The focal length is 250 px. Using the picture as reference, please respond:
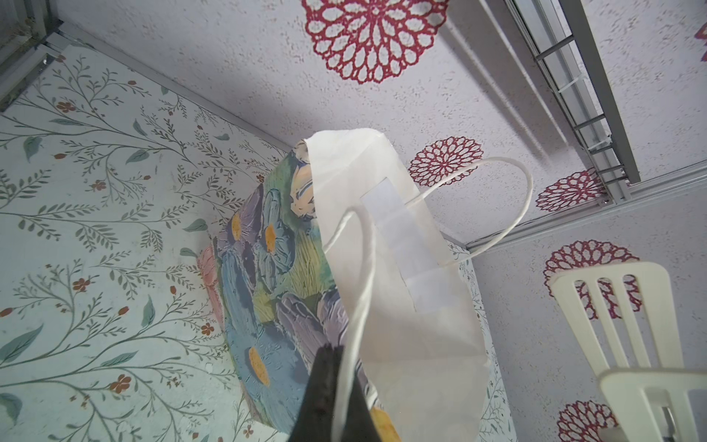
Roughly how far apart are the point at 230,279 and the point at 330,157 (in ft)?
0.525

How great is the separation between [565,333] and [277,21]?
3.311 feet

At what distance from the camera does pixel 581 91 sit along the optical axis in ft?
1.381

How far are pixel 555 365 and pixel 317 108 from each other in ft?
3.011

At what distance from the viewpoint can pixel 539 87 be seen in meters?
0.452

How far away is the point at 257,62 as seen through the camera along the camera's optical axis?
42.1cm

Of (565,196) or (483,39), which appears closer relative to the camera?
(483,39)

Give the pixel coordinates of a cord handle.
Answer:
[359, 306]

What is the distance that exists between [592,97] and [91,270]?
783mm

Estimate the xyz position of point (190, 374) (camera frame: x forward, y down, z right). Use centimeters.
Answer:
(29.6, 17.5, -17.1)

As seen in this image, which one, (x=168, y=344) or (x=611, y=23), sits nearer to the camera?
(x=168, y=344)

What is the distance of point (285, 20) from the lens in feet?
1.213

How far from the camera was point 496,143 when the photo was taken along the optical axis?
0.567m

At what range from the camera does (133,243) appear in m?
0.308

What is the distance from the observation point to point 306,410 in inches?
2.56

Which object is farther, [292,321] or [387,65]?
[387,65]

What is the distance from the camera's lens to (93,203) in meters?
0.298

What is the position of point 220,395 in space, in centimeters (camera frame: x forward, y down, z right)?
(30.6, 20.5, -14.0)
